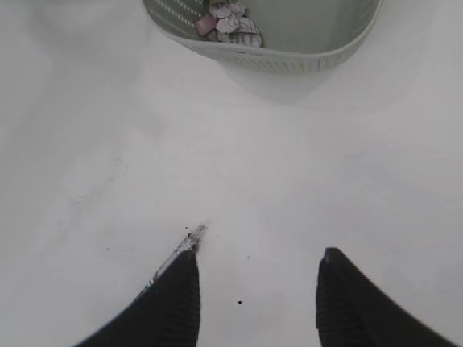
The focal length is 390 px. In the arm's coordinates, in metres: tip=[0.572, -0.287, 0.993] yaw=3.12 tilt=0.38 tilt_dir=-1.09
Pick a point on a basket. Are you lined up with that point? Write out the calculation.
Basket: pixel (310, 36)
Where the gripper would land: (298, 186)
Error right in the picture ≈ 0.008 m
Error up in the picture ≈ 0.121 m
Picture right, in the arm's axes = (cos(yaw), sin(yaw)) = (cos(3.12), sin(3.12)) = (-1.000, 0.022)
Picture up, in the arm's axes = (-sin(yaw), cos(yaw)) = (-0.022, -1.000)
Move = error right × picture right + error up × picture up = 0.008 × (-1.000, 0.022) + 0.121 × (-0.022, -1.000) = (-0.011, -0.121) m
Target = tip + move = (0.572, -0.287) + (-0.011, -0.121) = (0.561, -0.408) m
Length of the move = √((-0.011)² + (-0.121)²) = 0.121 m
Lined up (within 0.02 m)? 0.121 ≥ 0.02, so no
